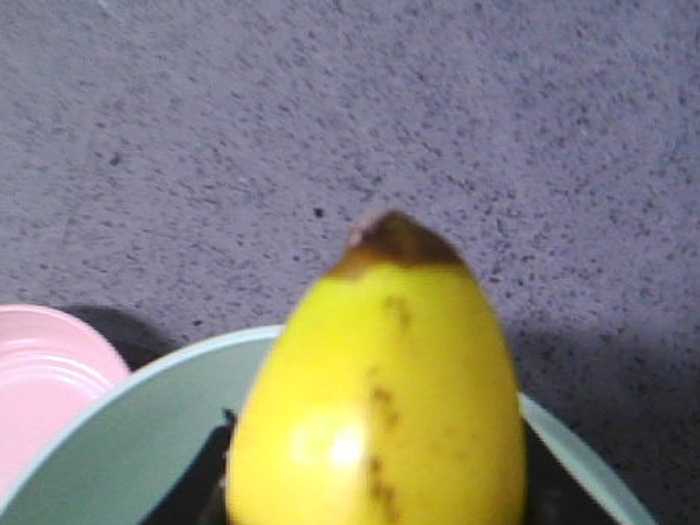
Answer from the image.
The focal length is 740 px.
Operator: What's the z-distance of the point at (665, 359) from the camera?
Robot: Roughly 9.5 in from the viewpoint.
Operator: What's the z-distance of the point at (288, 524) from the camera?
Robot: Roughly 3.0 in from the viewpoint.
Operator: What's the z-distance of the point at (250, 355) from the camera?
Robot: Roughly 7.6 in from the viewpoint.
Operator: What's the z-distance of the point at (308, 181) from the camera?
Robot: Roughly 12.9 in from the viewpoint.
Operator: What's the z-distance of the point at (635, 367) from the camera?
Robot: Roughly 9.6 in from the viewpoint.
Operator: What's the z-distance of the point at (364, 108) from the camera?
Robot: Roughly 13.1 in from the viewpoint.
